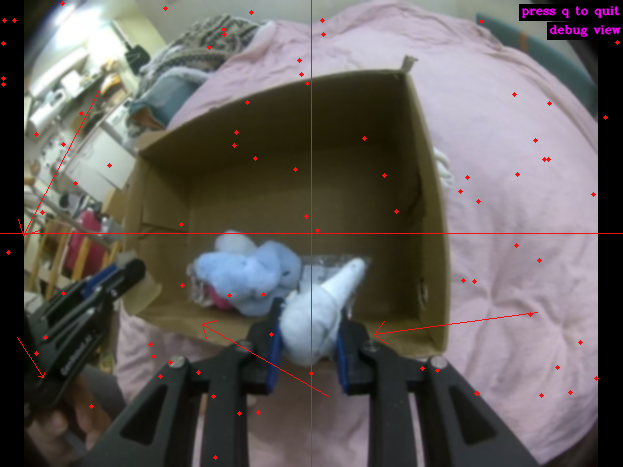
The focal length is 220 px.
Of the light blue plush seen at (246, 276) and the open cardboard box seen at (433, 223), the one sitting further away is the light blue plush.
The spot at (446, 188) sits 19.2 cm from the camera.
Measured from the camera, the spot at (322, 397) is 16.4 cm away.
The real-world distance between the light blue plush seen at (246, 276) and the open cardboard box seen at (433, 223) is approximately 13.0 cm.
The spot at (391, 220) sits 19.9 cm from the camera.
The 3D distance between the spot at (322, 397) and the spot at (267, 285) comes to 11.3 cm.
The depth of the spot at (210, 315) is 19.6 cm.
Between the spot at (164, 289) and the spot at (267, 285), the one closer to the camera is the spot at (267, 285).
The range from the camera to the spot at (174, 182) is 24.3 cm.
